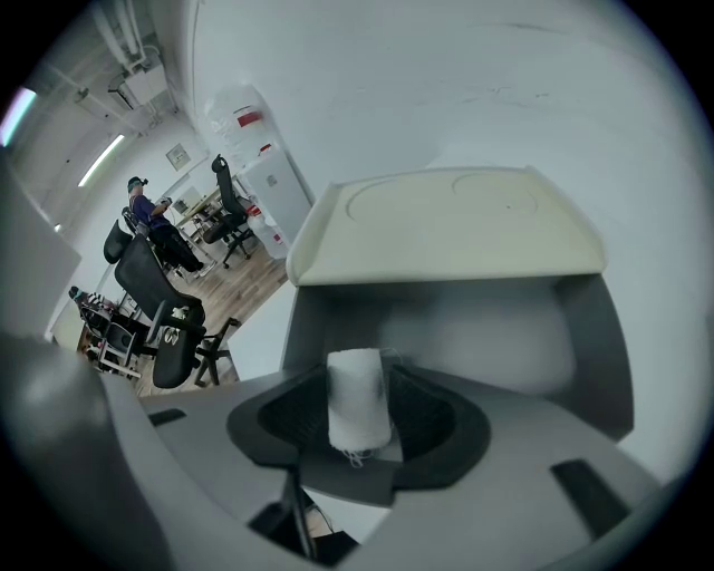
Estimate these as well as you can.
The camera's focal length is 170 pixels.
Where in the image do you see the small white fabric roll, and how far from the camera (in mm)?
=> column 358, row 390, 96 mm
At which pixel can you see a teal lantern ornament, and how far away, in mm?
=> I can't find the teal lantern ornament in this picture.
